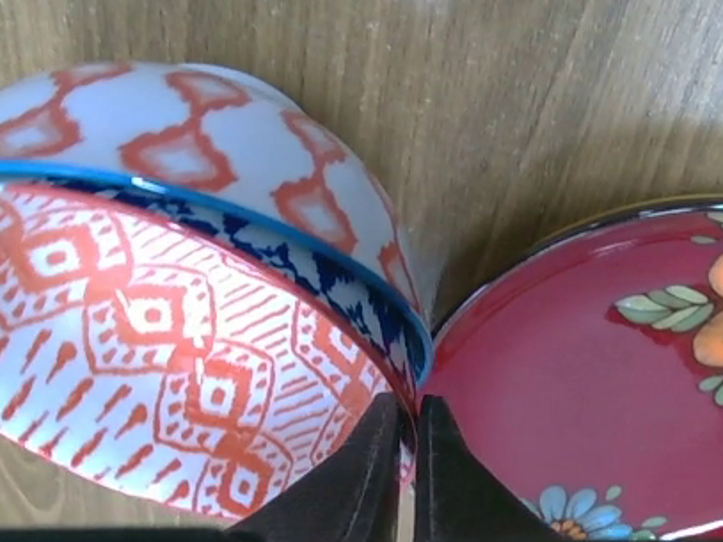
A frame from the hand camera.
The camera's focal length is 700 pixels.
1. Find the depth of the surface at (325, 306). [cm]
The distance between the lens and the surface at (325, 306) is 11.7 cm.
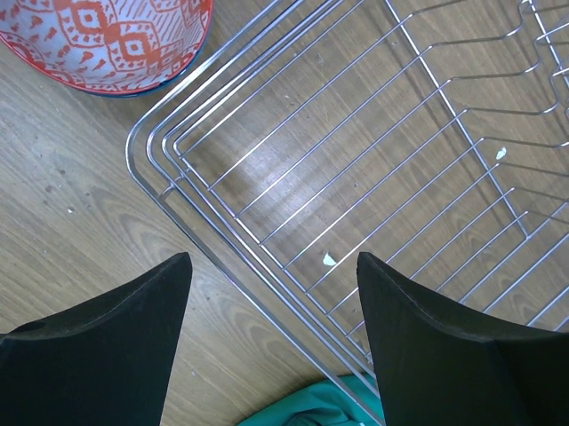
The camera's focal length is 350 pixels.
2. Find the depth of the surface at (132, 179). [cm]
The distance between the lens and the surface at (132, 179) is 27.3 cm.
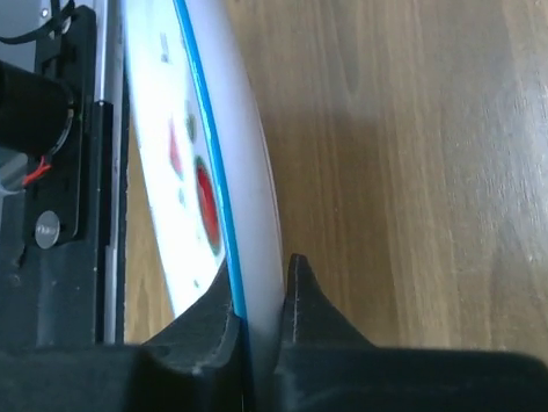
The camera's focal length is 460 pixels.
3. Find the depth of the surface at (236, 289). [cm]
The distance between the lens and the surface at (236, 289) is 9.1 cm.
